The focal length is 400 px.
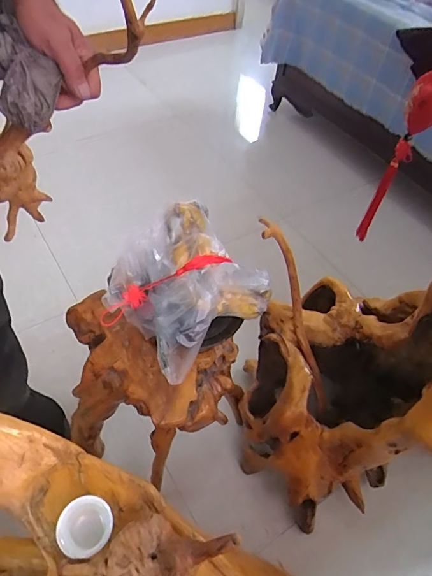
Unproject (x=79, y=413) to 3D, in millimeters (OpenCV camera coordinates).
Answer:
(-281, 257, 822)

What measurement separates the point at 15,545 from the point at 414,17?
1.68 meters

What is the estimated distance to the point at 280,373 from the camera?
99.7 cm

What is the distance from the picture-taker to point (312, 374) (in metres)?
0.79

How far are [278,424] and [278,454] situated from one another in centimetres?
5.9

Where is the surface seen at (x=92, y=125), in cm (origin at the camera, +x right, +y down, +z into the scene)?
(-57.3, -75.6, 185.6)

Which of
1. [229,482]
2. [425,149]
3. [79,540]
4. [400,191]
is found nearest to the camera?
[79,540]

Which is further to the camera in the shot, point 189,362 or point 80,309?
point 80,309

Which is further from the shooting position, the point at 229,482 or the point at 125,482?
the point at 229,482

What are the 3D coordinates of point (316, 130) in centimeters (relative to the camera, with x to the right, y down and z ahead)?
(43.0, -67.5, 171.1)

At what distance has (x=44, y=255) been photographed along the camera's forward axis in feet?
4.32

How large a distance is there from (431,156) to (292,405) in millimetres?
1080

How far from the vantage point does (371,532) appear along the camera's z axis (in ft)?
3.32

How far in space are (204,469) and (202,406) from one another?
0.46 metres

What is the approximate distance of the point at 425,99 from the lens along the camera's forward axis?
0.59 m

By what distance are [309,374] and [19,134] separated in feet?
2.04

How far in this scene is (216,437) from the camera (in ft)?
3.47

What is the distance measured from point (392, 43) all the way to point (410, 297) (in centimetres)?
99.3

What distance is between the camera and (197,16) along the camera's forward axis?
2171 millimetres

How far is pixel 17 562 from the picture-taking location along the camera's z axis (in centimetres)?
62.2

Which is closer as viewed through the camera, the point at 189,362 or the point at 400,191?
the point at 189,362

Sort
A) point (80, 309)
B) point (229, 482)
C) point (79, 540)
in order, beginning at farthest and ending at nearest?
point (229, 482), point (80, 309), point (79, 540)

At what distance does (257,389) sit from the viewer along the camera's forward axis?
1.02m
